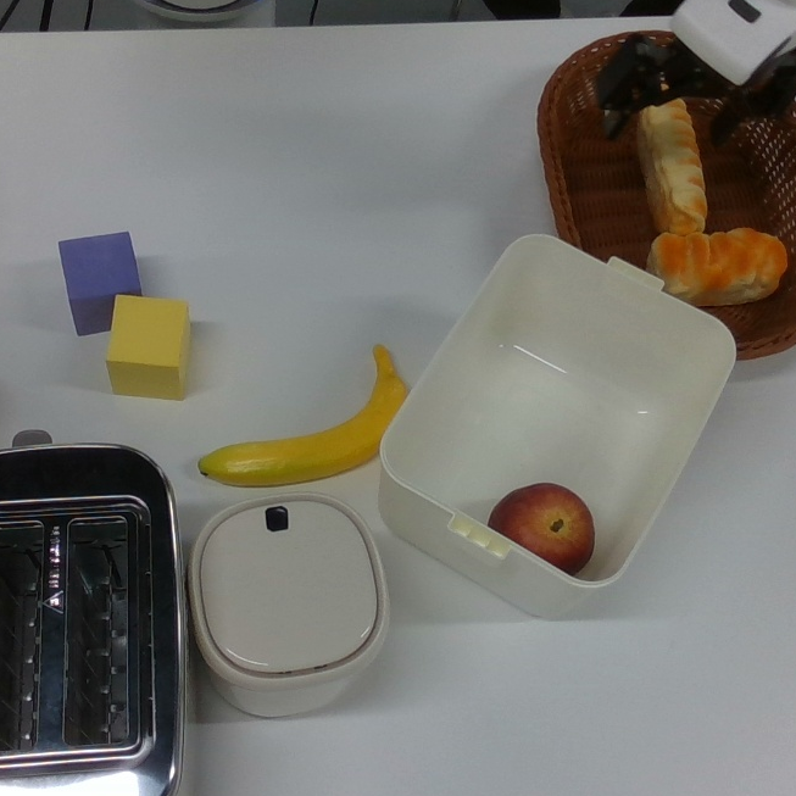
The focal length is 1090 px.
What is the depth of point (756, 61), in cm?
69.1
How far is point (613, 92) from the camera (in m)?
0.83
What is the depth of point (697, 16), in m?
0.70
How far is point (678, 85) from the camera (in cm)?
81.6
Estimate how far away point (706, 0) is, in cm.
69.5
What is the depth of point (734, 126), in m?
0.87
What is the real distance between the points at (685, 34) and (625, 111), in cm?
14.2
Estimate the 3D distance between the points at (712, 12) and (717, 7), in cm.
0.4
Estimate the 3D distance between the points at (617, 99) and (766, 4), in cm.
15.7
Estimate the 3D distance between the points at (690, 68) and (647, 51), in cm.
3.6
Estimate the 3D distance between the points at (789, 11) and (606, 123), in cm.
19.9
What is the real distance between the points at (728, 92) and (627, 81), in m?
0.08
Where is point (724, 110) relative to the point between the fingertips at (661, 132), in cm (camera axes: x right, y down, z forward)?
4.6, -1.3, -1.6
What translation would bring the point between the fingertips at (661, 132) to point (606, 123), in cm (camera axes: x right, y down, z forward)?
-5.2, -0.1, -2.3
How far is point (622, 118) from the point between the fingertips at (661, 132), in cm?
5.8
